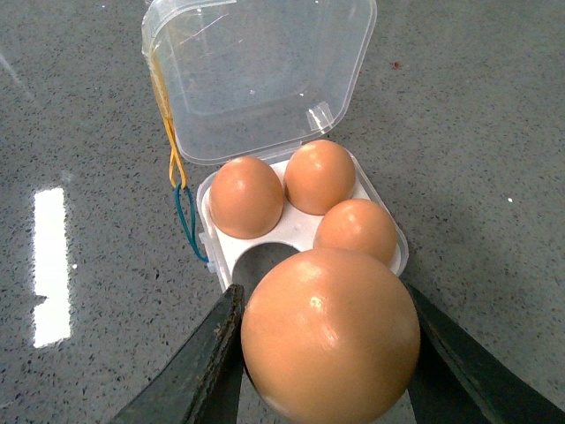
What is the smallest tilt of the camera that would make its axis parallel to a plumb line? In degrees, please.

34°.

